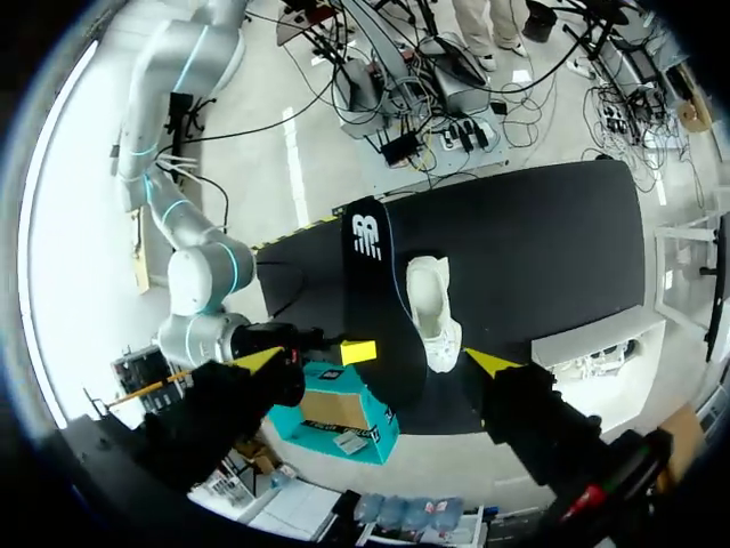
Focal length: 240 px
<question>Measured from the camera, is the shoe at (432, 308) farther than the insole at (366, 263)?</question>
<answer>Yes.</answer>
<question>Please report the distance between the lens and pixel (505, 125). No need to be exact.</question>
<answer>Estimated at 101 centimeters.</answer>
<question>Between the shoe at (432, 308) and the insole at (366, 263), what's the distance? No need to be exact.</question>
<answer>Looks like 26 centimeters.</answer>
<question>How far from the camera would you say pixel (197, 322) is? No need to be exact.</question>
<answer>It's 29 centimeters away.</answer>
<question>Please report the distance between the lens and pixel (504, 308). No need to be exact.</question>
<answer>The camera is 50 centimeters from pixel (504, 308).</answer>
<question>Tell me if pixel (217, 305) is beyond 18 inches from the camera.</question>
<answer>No.</answer>
